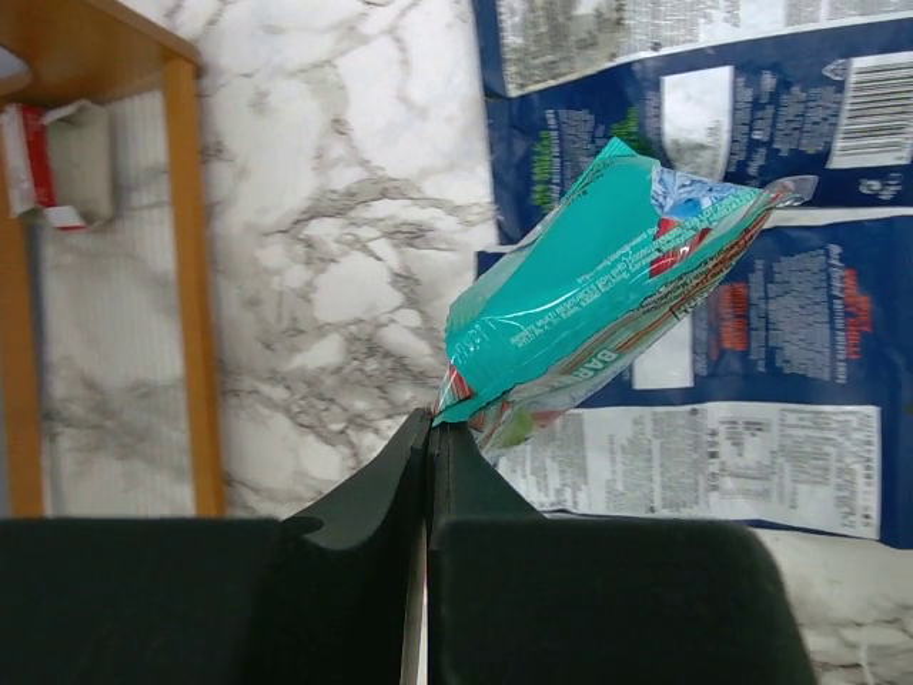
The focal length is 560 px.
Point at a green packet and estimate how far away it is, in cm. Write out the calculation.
Location: (642, 239)
Edge pixels: (460, 421), (698, 177)
Apparent span = sqrt((698 - 460)**2 + (421 - 177)**2) = 341 px
Real span ~ 8.4 cm
Distance from the camera = focal length * real span / apparent span = 560 * 8.4 / 341 = 13.8 cm
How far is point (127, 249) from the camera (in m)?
0.38
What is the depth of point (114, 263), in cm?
38.2
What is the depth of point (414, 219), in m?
0.30
